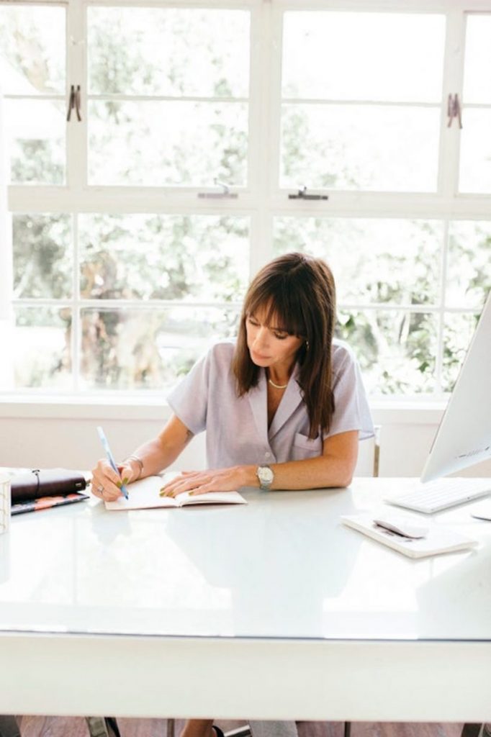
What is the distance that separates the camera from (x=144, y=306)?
9.89 ft

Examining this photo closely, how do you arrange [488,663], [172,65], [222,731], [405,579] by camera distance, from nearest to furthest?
[488,663] < [405,579] < [222,731] < [172,65]

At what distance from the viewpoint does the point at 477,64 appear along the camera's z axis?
2.95m

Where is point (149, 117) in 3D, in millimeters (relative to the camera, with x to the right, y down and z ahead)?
(-371, -968, 2947)

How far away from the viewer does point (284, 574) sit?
1.20 metres

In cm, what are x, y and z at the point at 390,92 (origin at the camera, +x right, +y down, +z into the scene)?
(56, -107, 296)

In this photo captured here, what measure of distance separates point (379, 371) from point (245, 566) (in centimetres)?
195

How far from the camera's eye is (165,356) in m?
3.05

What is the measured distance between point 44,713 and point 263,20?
2583mm

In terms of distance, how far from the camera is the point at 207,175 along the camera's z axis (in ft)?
9.73

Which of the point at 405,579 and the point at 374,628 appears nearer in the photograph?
the point at 374,628

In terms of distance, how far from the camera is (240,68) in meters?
2.93

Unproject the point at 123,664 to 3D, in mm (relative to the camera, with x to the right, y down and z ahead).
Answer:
(-156, 380, 979)

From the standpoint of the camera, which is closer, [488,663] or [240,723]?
[488,663]

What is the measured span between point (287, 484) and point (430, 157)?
1761 mm

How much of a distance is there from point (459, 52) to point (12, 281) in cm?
194

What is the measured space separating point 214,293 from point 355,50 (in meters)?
1.08

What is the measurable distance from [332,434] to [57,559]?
83 centimetres

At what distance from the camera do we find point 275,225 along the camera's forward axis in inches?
118

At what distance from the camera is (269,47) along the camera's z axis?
113 inches

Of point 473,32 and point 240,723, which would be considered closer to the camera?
point 240,723

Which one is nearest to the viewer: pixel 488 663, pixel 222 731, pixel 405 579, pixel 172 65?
pixel 488 663

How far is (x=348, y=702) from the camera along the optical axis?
0.99 m
